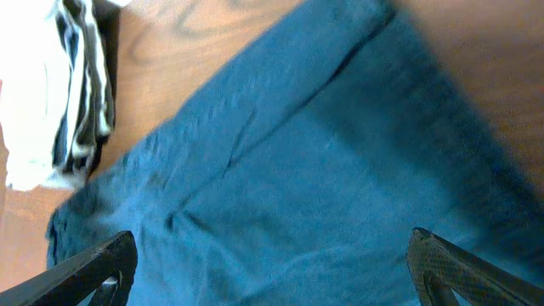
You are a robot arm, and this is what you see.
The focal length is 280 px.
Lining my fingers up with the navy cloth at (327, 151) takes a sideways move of 4 centimeters to the right.
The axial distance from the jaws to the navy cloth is 10 centimeters.
